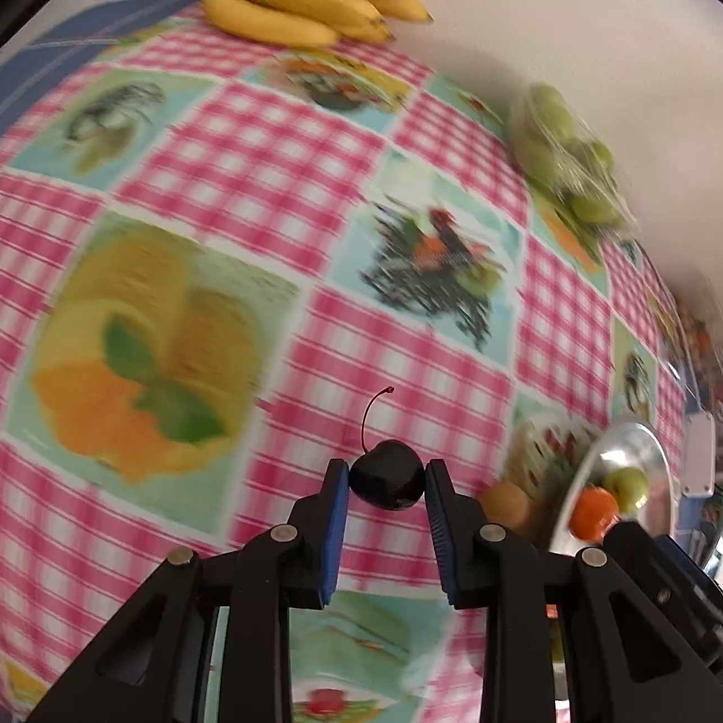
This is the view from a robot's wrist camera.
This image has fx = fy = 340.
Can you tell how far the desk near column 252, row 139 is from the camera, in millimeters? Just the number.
151

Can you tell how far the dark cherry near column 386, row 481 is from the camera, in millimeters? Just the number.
118

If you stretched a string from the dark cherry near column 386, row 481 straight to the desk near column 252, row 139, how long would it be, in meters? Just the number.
0.195

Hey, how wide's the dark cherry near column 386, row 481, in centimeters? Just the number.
2.6

